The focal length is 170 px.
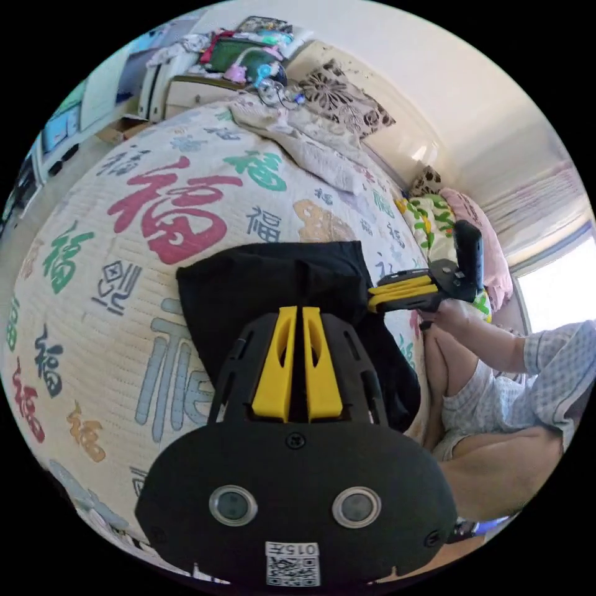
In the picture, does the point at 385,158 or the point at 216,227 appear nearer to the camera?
the point at 216,227

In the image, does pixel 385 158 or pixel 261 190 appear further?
pixel 385 158

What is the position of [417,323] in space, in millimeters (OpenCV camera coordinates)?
(333, 55, 429)

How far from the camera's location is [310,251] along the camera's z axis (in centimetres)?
27.2

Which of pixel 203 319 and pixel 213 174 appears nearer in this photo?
pixel 203 319

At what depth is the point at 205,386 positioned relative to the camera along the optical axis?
0.499 feet

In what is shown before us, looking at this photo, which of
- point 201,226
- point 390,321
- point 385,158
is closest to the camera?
point 201,226

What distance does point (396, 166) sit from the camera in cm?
99.7

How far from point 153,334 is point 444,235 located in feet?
3.903

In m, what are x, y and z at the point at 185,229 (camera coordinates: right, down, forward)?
(-0.150, -0.097, 0.186)

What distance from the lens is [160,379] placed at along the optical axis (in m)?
0.129

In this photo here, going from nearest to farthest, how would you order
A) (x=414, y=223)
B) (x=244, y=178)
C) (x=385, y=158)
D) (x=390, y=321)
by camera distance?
(x=244, y=178)
(x=390, y=321)
(x=414, y=223)
(x=385, y=158)

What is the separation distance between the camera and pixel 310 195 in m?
0.354

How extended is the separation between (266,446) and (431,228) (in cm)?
111.1

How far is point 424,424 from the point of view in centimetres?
35.9

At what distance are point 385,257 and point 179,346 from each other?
0.493m

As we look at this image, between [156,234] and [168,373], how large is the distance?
16.7 centimetres

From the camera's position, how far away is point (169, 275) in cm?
16.3

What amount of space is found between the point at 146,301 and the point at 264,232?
0.188 metres

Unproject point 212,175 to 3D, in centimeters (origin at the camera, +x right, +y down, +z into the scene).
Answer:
(-15.3, -22.2, 22.9)

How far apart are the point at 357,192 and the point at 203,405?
62.6 cm

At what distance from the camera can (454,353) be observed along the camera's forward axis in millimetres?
345

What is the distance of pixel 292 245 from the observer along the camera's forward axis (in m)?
0.261
